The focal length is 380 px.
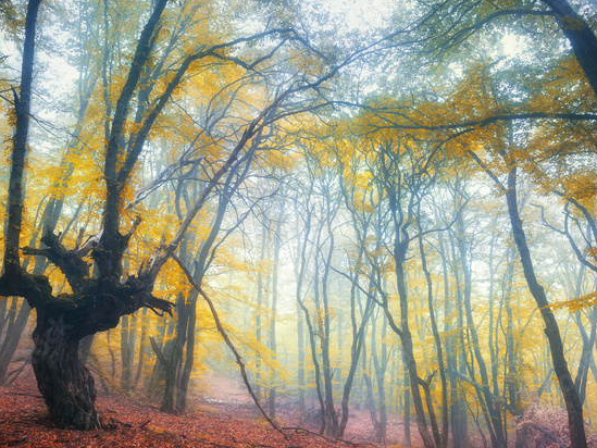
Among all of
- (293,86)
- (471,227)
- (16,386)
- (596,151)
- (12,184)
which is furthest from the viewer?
(471,227)

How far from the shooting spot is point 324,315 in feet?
45.4

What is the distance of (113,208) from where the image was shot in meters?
6.20

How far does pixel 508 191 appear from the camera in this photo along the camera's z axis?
1090cm

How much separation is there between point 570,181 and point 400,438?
15.5 meters

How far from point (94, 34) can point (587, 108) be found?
48.7 feet

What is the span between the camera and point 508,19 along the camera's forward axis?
10543 mm

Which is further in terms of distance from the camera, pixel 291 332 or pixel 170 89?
pixel 291 332

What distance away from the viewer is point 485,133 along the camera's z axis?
7.74 m

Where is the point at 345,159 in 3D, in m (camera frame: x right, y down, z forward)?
(1.53, -2.26, 12.98)

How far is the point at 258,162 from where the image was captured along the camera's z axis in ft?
42.5

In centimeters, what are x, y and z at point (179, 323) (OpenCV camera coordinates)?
(-362, 295, 1148)

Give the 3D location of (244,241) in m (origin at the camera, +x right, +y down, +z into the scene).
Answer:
(-1.99, 0.59, 13.46)

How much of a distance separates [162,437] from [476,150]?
1066 cm

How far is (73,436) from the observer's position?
5.43 metres

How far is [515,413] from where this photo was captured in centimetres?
1590

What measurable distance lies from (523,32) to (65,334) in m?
13.9

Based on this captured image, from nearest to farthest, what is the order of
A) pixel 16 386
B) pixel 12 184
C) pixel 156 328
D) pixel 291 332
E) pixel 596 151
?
pixel 12 184 → pixel 596 151 → pixel 16 386 → pixel 156 328 → pixel 291 332

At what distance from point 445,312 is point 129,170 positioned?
64.4ft

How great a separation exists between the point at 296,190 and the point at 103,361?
46.1 feet

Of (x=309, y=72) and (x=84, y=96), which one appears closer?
(x=309, y=72)

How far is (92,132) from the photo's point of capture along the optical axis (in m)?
11.9

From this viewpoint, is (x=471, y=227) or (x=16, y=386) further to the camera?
(x=471, y=227)
